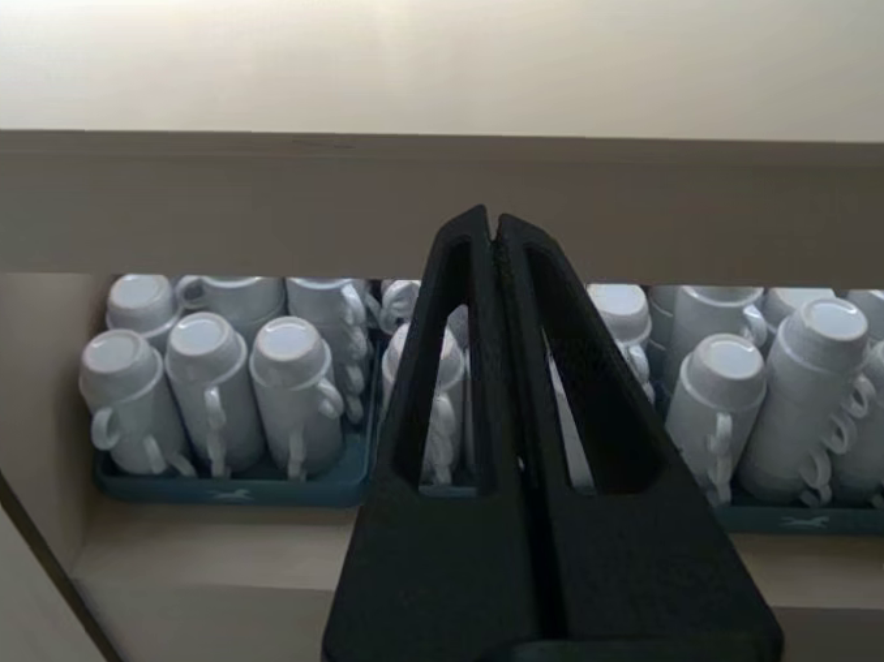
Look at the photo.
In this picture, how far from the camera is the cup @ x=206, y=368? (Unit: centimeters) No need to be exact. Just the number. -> 76
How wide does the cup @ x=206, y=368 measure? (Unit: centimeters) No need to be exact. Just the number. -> 7
